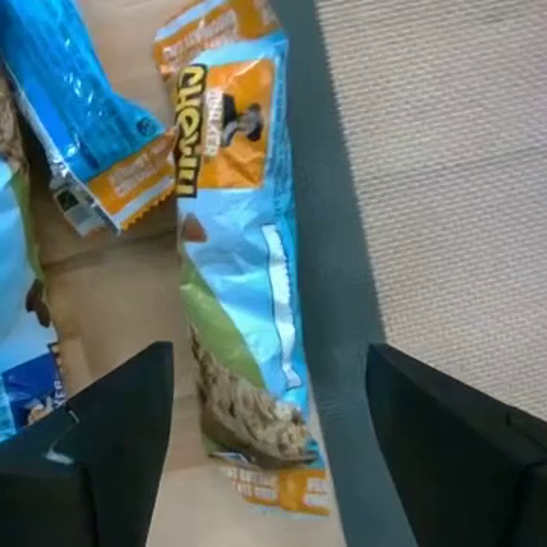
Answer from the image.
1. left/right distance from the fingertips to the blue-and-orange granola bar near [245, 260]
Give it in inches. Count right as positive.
-0.2
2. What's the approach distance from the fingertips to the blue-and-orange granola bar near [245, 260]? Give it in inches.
0.9
